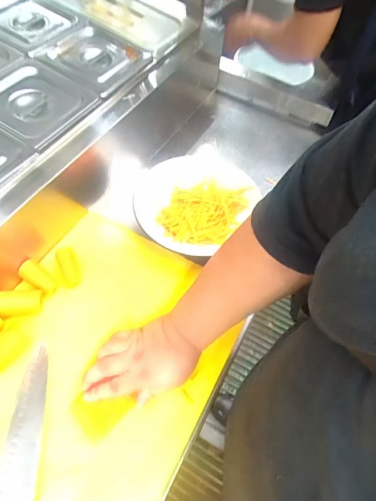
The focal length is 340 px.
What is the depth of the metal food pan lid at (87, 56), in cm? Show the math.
Opposite edges: (35, 55), (151, 60)
Actual span ~ 23.3 cm
Apparent span = sqrt((151 - 35)**2 + (60 - 55)**2) = 116 px
Depth = focal length * actual span / apparent span = 340 * 23.3 / 116 = 68.3 cm
